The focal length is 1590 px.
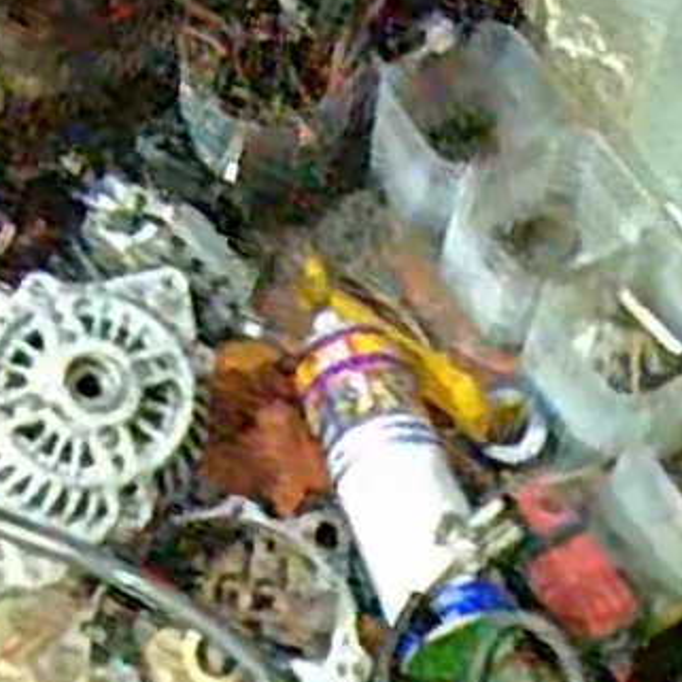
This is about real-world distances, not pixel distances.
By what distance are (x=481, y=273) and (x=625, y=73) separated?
150 mm

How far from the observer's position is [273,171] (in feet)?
3.283

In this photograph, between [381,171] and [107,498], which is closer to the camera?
[107,498]

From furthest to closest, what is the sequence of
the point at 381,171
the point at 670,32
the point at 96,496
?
1. the point at 381,171
2. the point at 670,32
3. the point at 96,496

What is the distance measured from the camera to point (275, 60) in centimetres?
98.0

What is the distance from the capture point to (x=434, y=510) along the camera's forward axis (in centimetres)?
87.5

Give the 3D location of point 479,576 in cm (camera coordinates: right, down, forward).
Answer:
(6.9, 11.8, 82.3)

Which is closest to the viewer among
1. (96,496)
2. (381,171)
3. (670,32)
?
(96,496)

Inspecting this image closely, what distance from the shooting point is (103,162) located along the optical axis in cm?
96.2

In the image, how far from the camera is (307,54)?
98.8 centimetres

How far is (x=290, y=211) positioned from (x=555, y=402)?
20.3 centimetres

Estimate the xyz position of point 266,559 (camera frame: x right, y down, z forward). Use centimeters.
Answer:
(-4.1, 11.7, 86.9)

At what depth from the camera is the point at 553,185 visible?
1045mm

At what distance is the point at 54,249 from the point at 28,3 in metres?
0.151

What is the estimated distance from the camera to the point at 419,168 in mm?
1050

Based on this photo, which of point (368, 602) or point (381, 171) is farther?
point (381, 171)

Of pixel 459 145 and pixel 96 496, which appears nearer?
pixel 96 496

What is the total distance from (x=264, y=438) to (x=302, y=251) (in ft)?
0.402

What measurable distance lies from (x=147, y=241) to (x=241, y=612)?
0.211m

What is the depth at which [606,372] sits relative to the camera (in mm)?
972

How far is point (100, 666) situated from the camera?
32.92 inches

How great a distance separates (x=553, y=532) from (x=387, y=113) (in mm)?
288

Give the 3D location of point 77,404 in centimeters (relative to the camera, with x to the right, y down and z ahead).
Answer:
(-13.6, 3.3, 82.2)
